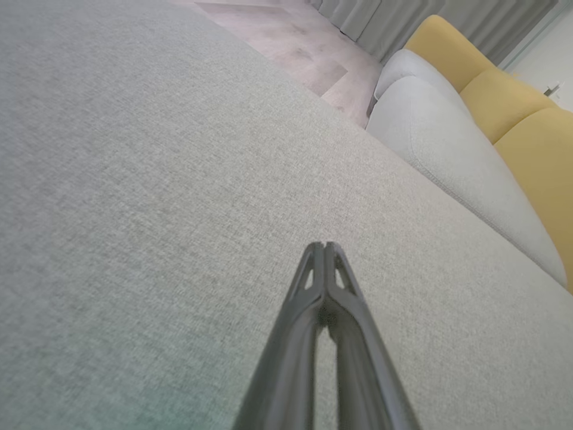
Determine whether the spot at <54, 193> is positioned farther from the camera than the spot at <253, 229>. Write 1 for yes and 0 for no. 0
Which of the two, the spot at <532, 104> or the spot at <317, 51>, is further from the camera? Of the spot at <532, 104> and the spot at <317, 51>, the one sitting further away is the spot at <317, 51>.
which one is more distant the spot at <289, 19> or the spot at <127, 226> Measured from the camera, the farther of the spot at <289, 19> and the spot at <127, 226> is the spot at <289, 19>.
How much distance separates the camera from the spot at <430, 27>? Answer in meters. Along the camera's viewing axis, the spot at <430, 27> is 2.29 meters out.
